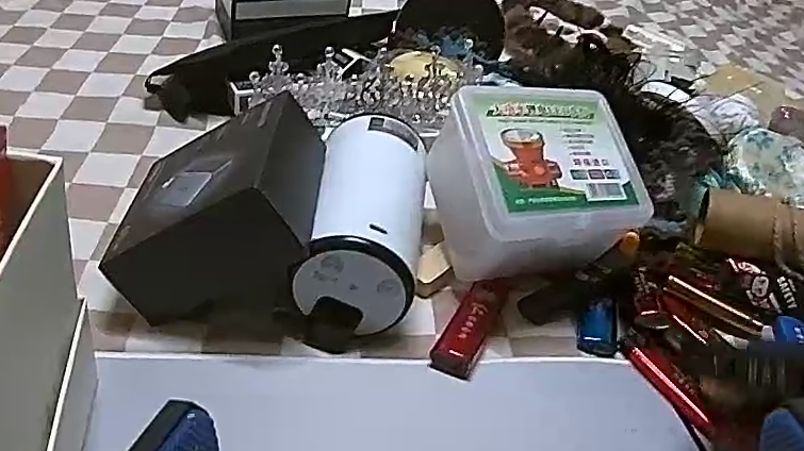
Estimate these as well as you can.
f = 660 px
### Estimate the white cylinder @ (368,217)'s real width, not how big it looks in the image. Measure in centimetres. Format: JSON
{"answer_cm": 5}

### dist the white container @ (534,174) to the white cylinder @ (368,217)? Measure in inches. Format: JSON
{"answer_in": 3}

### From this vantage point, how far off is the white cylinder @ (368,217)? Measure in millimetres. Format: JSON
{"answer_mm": 310}

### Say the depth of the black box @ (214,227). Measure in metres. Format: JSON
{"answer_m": 0.27}

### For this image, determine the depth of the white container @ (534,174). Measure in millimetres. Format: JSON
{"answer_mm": 331}

